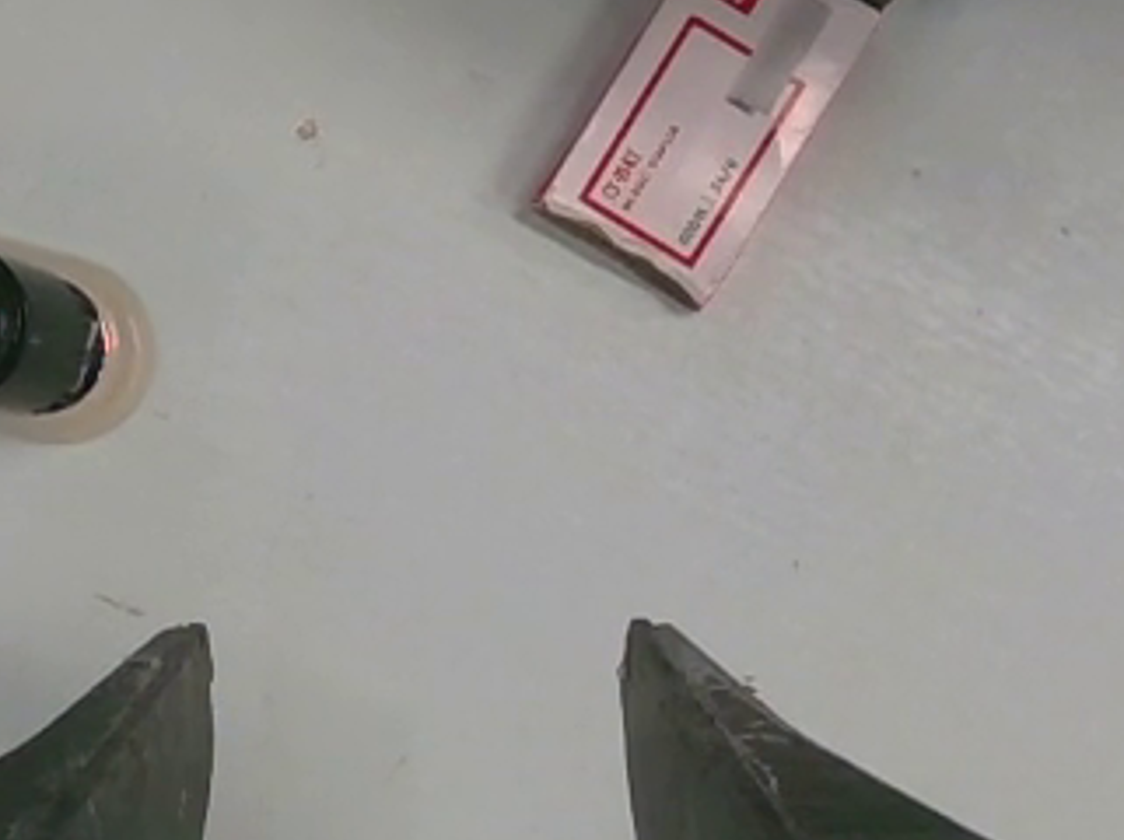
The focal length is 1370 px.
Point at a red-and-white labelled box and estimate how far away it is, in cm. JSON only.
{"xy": [709, 110], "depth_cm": 26.4}
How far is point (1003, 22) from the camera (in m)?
0.27
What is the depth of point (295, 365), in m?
0.28
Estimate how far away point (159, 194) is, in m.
0.28
